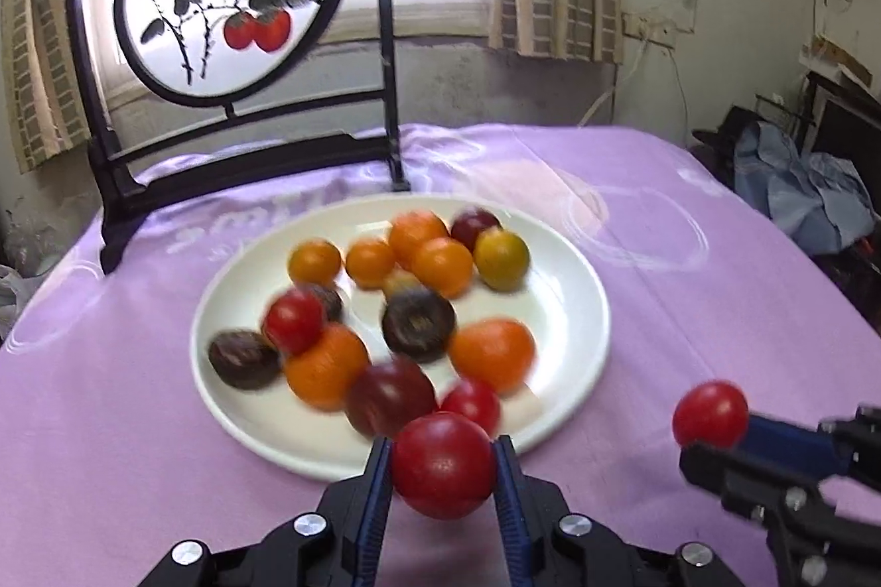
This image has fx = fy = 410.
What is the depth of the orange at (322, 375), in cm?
20.5
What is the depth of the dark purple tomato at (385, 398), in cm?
18.4
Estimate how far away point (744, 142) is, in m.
0.74
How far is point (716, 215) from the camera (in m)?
0.36
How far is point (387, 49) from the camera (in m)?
0.32
